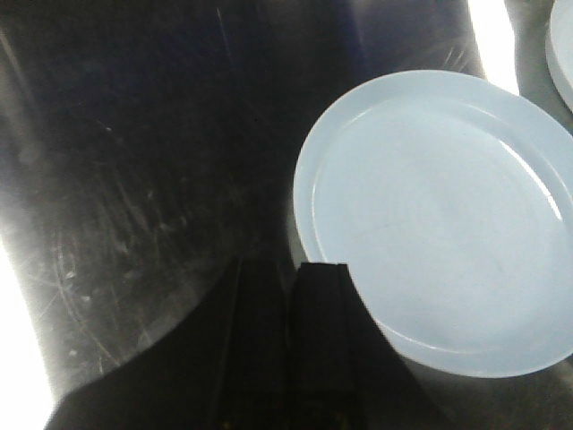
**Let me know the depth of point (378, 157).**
27.8 centimetres.

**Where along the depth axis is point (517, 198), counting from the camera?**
27.5 centimetres.

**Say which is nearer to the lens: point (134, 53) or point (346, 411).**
Point (346, 411).

